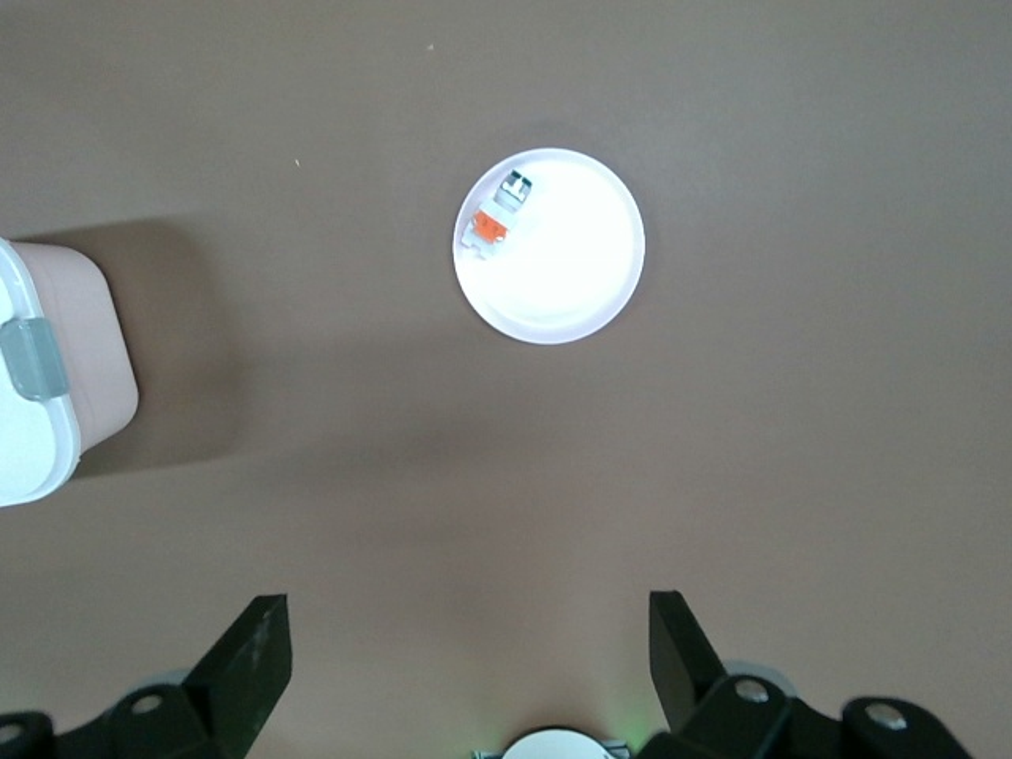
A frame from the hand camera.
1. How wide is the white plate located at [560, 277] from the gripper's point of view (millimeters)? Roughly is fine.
187
